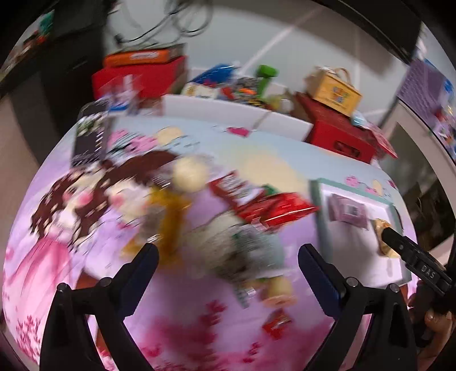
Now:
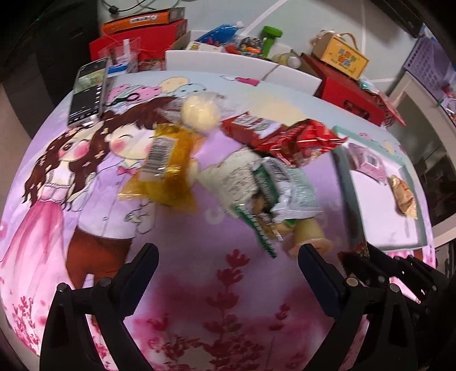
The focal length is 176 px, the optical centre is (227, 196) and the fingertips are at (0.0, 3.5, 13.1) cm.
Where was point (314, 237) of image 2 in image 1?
[282, 292]
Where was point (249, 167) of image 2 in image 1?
[228, 232]
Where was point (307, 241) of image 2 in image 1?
[275, 297]
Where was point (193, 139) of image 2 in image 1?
[182, 202]
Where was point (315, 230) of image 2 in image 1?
[284, 286]
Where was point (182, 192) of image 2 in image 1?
[172, 251]
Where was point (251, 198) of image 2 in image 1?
[230, 258]
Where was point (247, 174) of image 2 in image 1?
[226, 238]
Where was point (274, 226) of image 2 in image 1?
[248, 282]
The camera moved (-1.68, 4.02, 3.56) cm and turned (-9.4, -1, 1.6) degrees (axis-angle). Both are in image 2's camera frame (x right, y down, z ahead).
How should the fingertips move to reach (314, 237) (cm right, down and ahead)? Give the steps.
In image 1: (282, 292)
Lens distortion: large, but it has little effect on this depth
Corrected for the turn = (282, 292) rotated by (9.4, 1, -1.6) degrees = (284, 256)
Parallax in x = 284 - 314 = -30 px
Pixels from centre = 284 - 227 = 57 px
Depth = (focal length · move right - pixels from centre · move ahead) / parallax = (176 · (-1.68) - 57 · 3.56) / (-30) = (-295.68 - 202.92) / (-30) = -498.6 / (-30) = 16.6 cm
Right of the camera ≈ 9.3 cm
Down from the camera ≈ 4.3 cm
From the fingertips = (right, down, depth) - fingertips = (9.3, 4.3, 16.6) - (0.0, 3.5, 13.1) = (9.3, 0.8, 3.5) cm
Between the fingers? no
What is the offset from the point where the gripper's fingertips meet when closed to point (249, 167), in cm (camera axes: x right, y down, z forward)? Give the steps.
In image 1: (228, 232)
Lens distortion: small
Corrected for the turn = (228, 232) rotated by (9.4, 1, -1.6) degrees = (232, 203)
Parallax in y = 203 - 167 = 36 px
Pixels from centre = 203 - 196 = 7 px
Depth = (focal length · move down - pixels from centre · move ahead) / parallax = (176 · 4.02 - 7 · 3.56) / 36 = (707.52 - 24.92) / 36 = 682.6 / 36 = 19.0 cm
Right of the camera = (x - centre x) · depth / focal length = (249 - 227) · 19.0 / 176 = 2.4 cm
Down from the camera = (y - centre y) · depth / focal length = (167 - 196) · 19.0 / 176 = -3.1 cm
From the fingertips = (right, down, depth) - fingertips = (2.4, -3.1, 19.0) - (0.0, 3.5, 13.1) = (2.4, -6.6, 5.9) cm
Between the fingers? no
